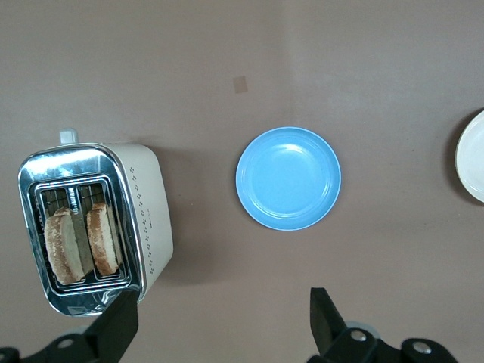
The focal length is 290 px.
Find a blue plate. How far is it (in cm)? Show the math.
Location: (289, 178)
Endpoints: (235, 178), (341, 178)
Apparent size = 341 - 235 = 106 px
Physical size ≈ 20.2 cm
Distance from the camera = focal length * physical size / apparent size = 290 * 20.2 / 106 = 55.3 cm
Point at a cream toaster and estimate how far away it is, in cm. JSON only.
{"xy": [147, 216], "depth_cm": 45.9}
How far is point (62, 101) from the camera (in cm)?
56.7
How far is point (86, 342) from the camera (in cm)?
10.5
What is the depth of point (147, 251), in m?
0.444
